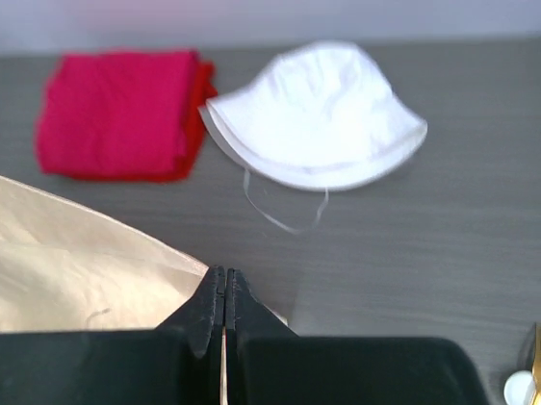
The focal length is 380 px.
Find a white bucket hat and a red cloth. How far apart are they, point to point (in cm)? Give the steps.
White bucket hat: pixel (320, 124), depth ≈ 51.8 cm
Red cloth: pixel (120, 119), depth ≈ 59.2 cm
Offset in the image plane ≈ 29.8 cm
Depth offset = 59.2 - 51.8 = 7.4 cm
Straight-line distance = √(offset in the image plane² + depth offset²) = √(29.8² + 7.4²) = 30.7 cm
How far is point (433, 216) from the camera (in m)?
0.477
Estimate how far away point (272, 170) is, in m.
0.531
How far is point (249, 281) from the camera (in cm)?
50.0
